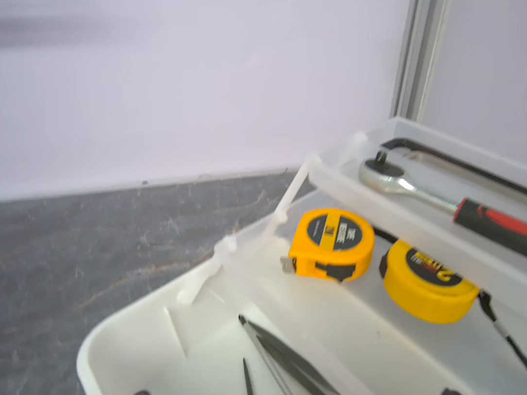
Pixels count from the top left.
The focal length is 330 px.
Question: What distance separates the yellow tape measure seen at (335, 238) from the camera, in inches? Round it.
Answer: 9in

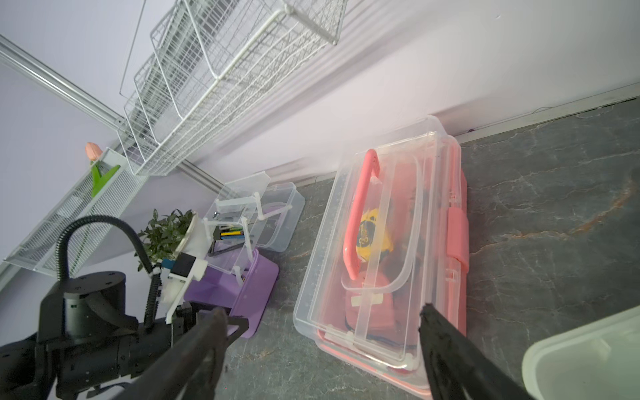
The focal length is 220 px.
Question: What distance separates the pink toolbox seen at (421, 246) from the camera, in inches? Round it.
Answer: 8in

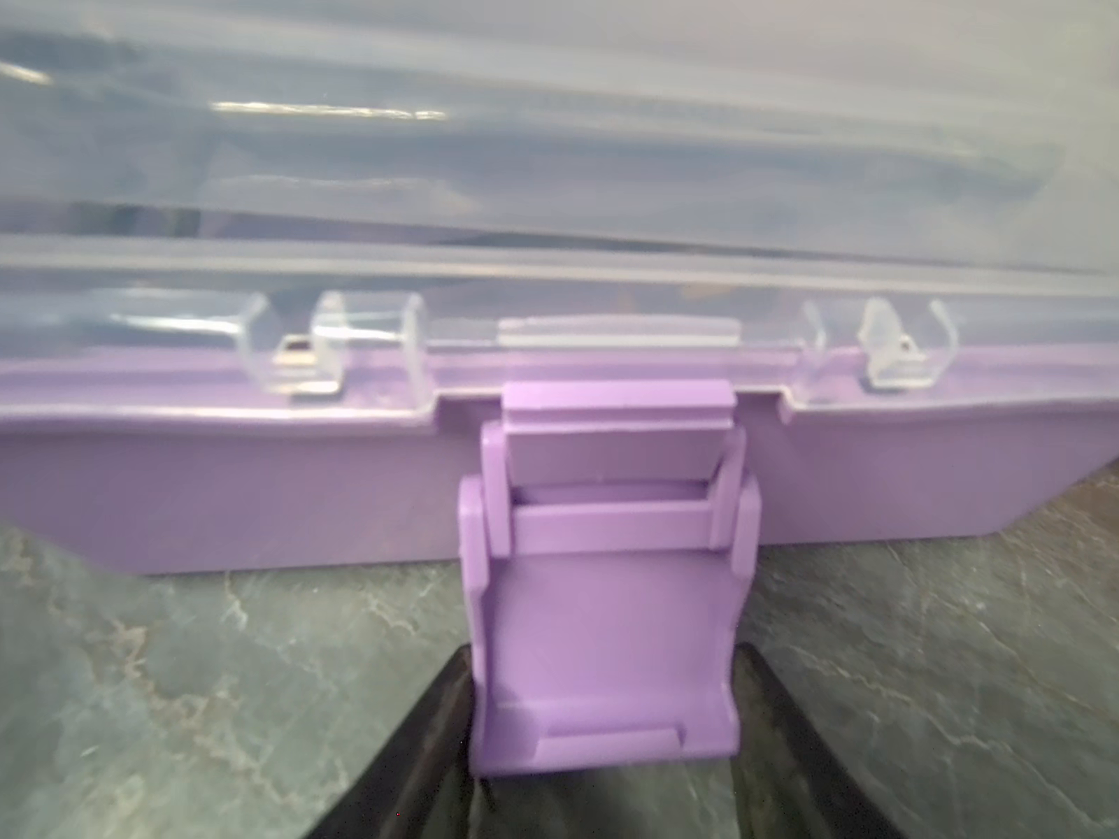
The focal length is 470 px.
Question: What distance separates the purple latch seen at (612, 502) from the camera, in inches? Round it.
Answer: 3in

